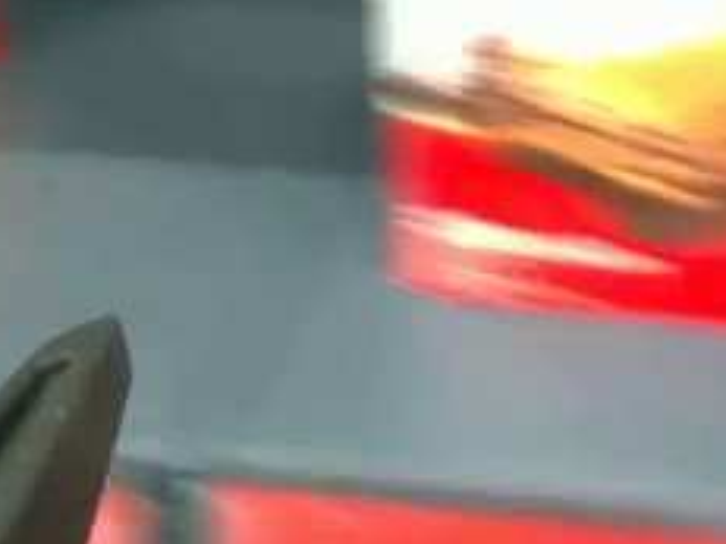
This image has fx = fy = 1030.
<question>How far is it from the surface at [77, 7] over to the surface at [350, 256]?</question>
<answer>around 23.3 cm</answer>
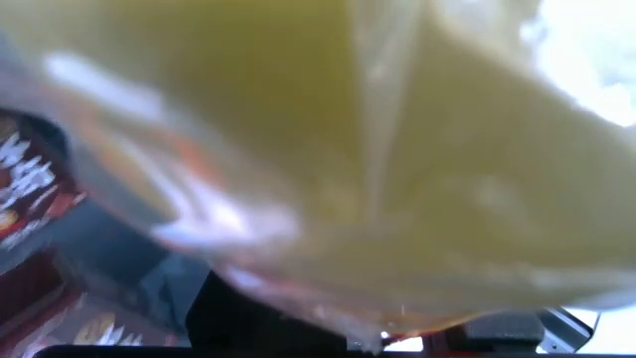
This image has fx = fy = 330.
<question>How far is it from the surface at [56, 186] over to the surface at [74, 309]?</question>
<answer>around 18.9 cm</answer>
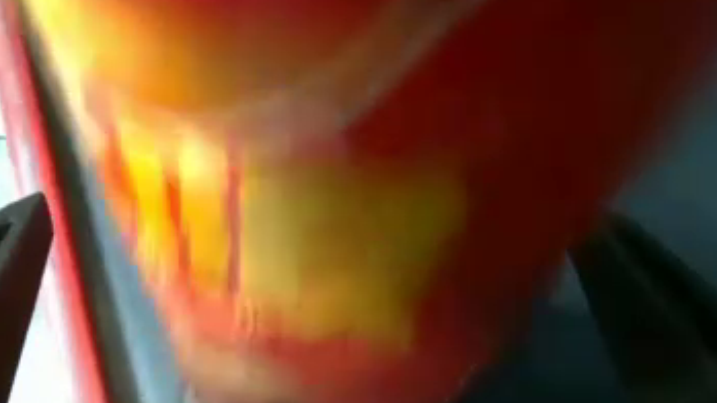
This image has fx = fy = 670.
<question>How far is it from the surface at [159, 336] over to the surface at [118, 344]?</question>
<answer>around 1.2 cm</answer>
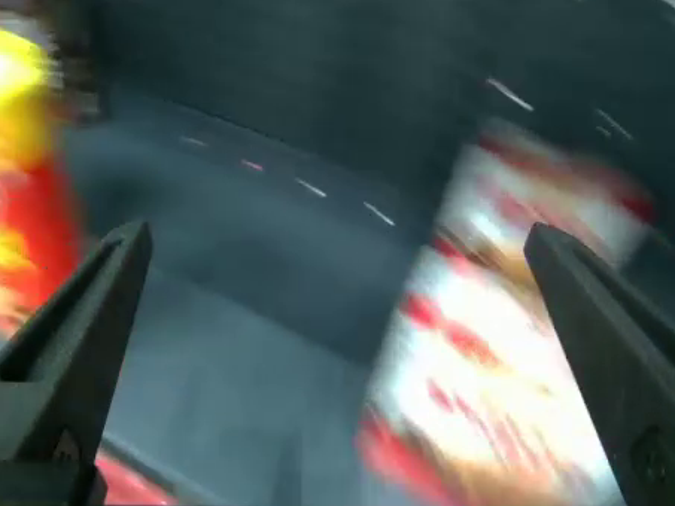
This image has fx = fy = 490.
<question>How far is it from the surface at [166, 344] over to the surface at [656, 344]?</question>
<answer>around 33.1 cm</answer>
